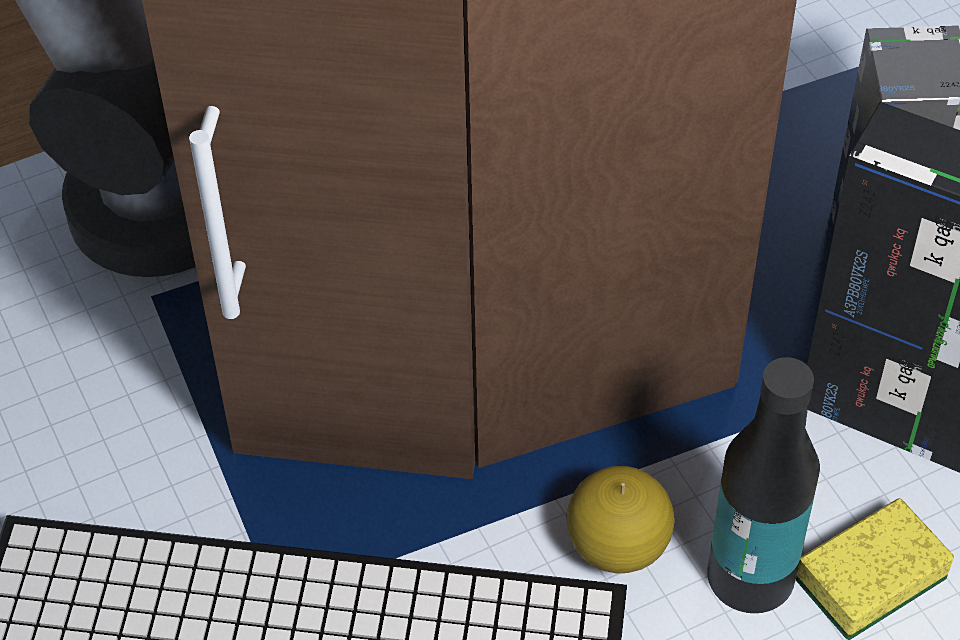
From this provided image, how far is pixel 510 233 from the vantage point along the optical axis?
3.993 ft

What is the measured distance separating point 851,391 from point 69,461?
0.560 m

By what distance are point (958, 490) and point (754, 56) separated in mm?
396

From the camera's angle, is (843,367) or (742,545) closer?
(742,545)

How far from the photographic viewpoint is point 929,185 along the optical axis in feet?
3.963

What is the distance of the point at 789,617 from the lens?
4.378 feet

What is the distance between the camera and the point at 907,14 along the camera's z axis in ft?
5.532

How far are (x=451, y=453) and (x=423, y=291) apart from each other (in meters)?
0.181

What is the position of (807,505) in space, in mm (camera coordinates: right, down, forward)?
(207, 117, 1247)

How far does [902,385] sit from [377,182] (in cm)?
42.4

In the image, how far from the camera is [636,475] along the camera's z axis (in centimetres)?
133.0

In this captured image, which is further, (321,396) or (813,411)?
(813,411)

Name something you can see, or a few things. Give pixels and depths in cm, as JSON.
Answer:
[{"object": "sponge", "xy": [874, 568], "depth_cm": 132.2}]

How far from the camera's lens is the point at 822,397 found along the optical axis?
1416 millimetres

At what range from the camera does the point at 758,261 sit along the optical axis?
1523 millimetres

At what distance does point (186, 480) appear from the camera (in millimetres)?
1408

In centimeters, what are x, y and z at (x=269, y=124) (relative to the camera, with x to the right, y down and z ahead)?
(-12.1, -11.2, 113.3)

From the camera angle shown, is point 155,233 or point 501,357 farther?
point 155,233
